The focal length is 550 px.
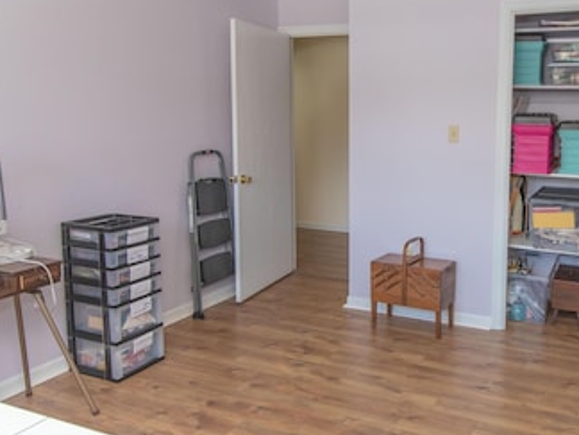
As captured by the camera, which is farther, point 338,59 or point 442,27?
point 338,59

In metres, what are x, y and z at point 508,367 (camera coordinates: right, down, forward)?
(1.17, 0.80, 2.85)

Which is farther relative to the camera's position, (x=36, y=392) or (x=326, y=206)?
(x=326, y=206)

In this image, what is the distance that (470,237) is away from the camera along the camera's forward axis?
11.1 ft

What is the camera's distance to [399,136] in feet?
11.6

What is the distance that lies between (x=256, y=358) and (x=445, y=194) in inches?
59.1

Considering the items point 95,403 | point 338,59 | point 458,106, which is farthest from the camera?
point 338,59

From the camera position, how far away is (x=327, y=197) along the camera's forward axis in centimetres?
656

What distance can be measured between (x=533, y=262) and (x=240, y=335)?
202 cm

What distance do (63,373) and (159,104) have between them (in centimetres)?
159

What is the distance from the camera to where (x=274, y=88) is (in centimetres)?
421

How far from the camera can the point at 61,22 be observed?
2988 mm

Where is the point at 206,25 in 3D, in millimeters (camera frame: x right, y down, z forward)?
(-534, -1295, 3834)

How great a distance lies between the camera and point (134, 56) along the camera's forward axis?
3.38 meters

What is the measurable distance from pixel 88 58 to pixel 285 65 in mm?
1578

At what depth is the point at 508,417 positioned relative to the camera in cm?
238

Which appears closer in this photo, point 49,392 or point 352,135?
point 49,392

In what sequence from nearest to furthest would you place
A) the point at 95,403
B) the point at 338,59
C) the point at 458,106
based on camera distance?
the point at 95,403
the point at 458,106
the point at 338,59

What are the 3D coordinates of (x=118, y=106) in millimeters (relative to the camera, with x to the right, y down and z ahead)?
(-932, -634, 3330)

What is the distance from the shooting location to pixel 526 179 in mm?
3605

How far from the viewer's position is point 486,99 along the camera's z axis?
317 centimetres

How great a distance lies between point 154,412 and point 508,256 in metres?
2.26

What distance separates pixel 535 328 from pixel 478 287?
443mm
